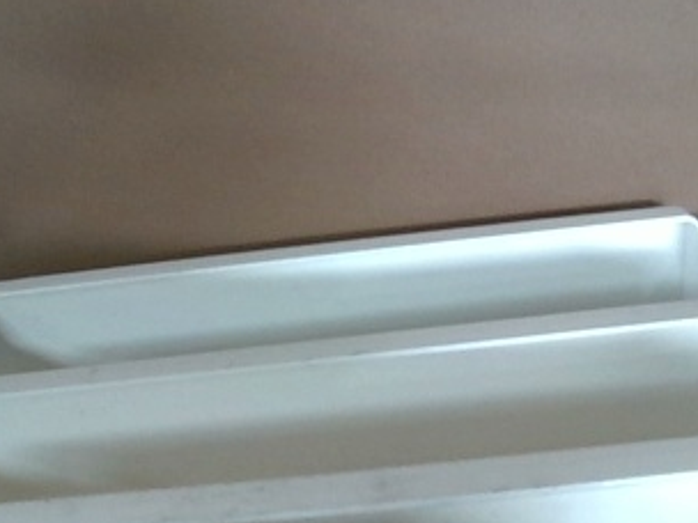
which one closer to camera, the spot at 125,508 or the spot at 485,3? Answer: spot at 125,508
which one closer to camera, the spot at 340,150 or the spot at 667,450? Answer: spot at 667,450
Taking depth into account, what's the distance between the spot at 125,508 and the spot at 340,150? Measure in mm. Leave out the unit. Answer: 156
